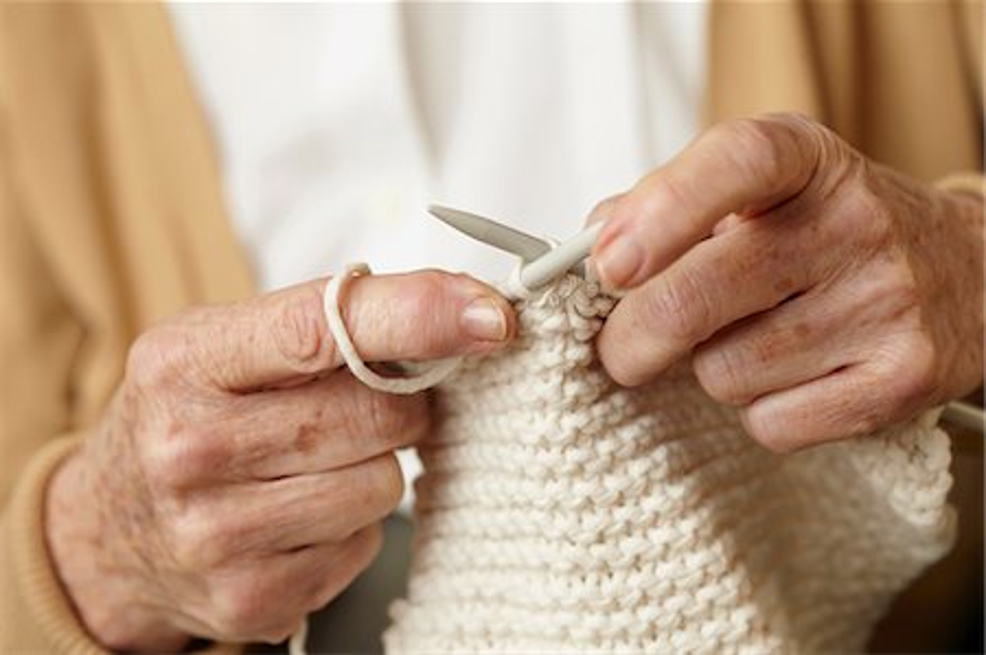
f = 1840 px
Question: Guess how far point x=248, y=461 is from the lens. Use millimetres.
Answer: 455mm.

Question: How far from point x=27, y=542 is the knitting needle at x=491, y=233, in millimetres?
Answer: 193mm.

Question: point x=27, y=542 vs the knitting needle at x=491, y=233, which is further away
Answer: Point x=27, y=542.

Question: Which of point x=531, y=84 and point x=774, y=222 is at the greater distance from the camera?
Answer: Point x=531, y=84.

